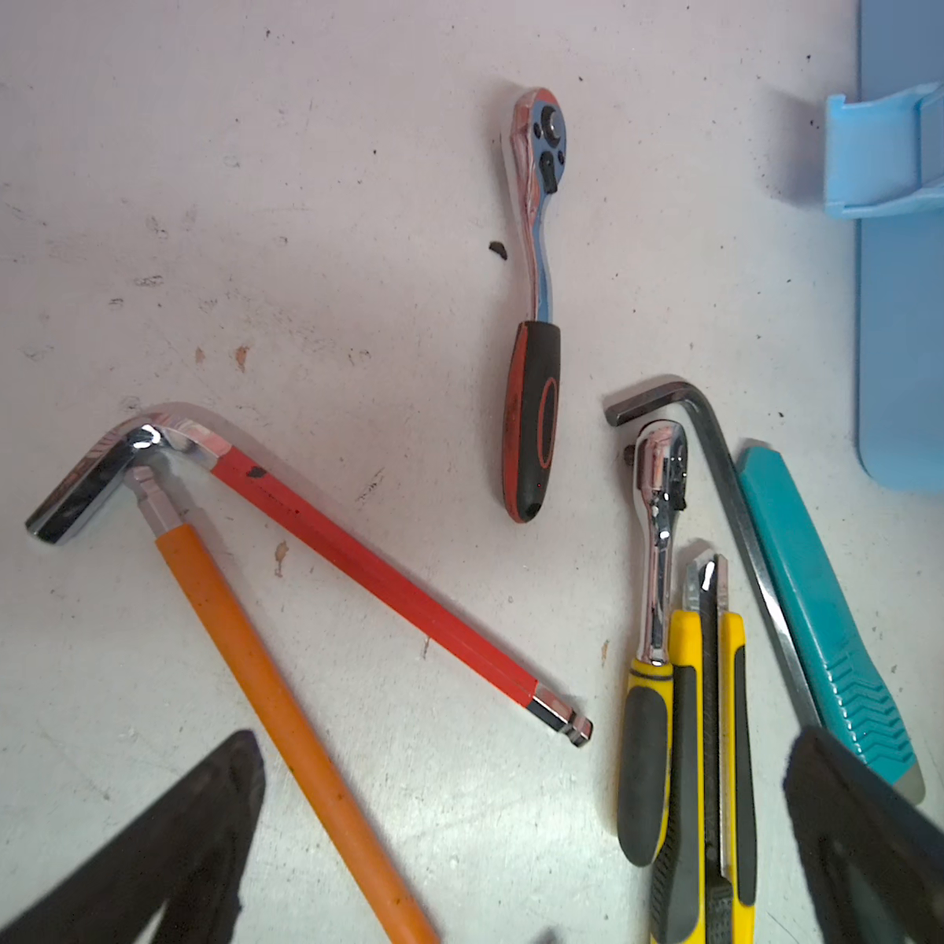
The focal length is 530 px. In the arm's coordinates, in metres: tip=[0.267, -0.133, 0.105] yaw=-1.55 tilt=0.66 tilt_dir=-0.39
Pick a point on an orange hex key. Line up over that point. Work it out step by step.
Orange hex key: pixel (265, 678)
Spot straight below the gripper: (431, 655)
Error right in the image ≈ -0.052 m
Error up in the image ≈ -0.002 m
Image right, in the arm's axes = (cos(yaw), sin(yaw)) = (cos(-1.55), sin(-1.55)) = (0.021, -1.000)
Image up, in the arm's axes = (-sin(yaw), cos(yaw)) = (1.000, 0.021)
Move = error right · image right + error up · image up = -0.052 · (0.021, -1.000) + (-0.002) · (1.000, 0.021) = (-0.003, 0.052) m
New position = tip + move = (0.267, -0.133) + (-0.003, 0.052) = (0.264, -0.081) m
Distance to move = √((-0.003)² + 0.052²) = 0.052 m
Lined up already (within 0.02 m)? 0.052 ≥ 0.02, so no
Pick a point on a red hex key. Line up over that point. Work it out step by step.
Red hex key: pixel (371, 572)
Spot straight below the gripper: (431, 655)
Error right in the image ≈ -0.021 m
Error up in the image ≈ 0.027 m
Image right, in the arm's axes = (cos(yaw), sin(yaw)) = (cos(-1.55), sin(-1.55)) = (0.021, -1.000)
Image up, in the arm's axes = (-sin(yaw), cos(yaw)) = (1.000, 0.021)
Move = error right · image right + error up · image up = -0.021 · (0.021, -1.000) + 0.027 · (1.000, 0.021) = (0.027, 0.022) m
New position = tip + move = (0.267, -0.133) + (0.027, 0.022) = (0.294, -0.111) m
Distance to move = √(0.027² + 0.022²) = 0.035 m
Lined up already (within 0.02 m)? 0.035 ≥ 0.02, so no
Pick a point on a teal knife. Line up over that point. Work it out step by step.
Teal knife: pixel (816, 595)
Spot straight below the gripper: (431, 655)
Error right in the image ≈ 0.158 m
Error up in the image ≈ 0.016 m
Image right, in the arm's axes = (cos(yaw), sin(yaw)) = (cos(-1.55), sin(-1.55)) = (0.021, -1.000)
Image up, in the arm's axes = (-sin(yaw), cos(yaw)) = (1.000, 0.021)
Move = error right · image right + error up · image up = 0.158 · (0.021, -1.000) + 0.016 · (1.000, 0.021) = (0.019, -0.158) m
New position = tip + move = (0.267, -0.133) + (0.019, -0.158) = (0.286, -0.291) m
Distance to move = √(0.019² + (-0.158)²) = 0.159 m
Lined up already (within 0.02 m)? 0.159 ≥ 0.02, so no
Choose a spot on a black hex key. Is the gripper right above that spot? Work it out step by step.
Black hex key: pixel (733, 525)
Spot straight below the gripper: (431, 655)
Error right in the image ≈ 0.128 m
Error up in the image ≈ 0.043 m
Image right, in the arm's axes = (cos(yaw), sin(yaw)) = (cos(-1.55), sin(-1.55)) = (0.021, -1.000)
Image up, in the arm's axes = (-sin(yaw), cos(yaw)) = (1.000, 0.021)
Move = error right · image right + error up · image up = 0.128 · (0.021, -1.000) + 0.043 · (1.000, 0.021) = (0.046, -0.127) m
New position = tip + move = (0.267, -0.133) + (0.046, -0.127) = (0.313, -0.260) m
Distance to move = √(0.046² + (-0.127)²) = 0.135 m
Lined up (within 0.02 m)? 0.135 ≥ 0.02, so no
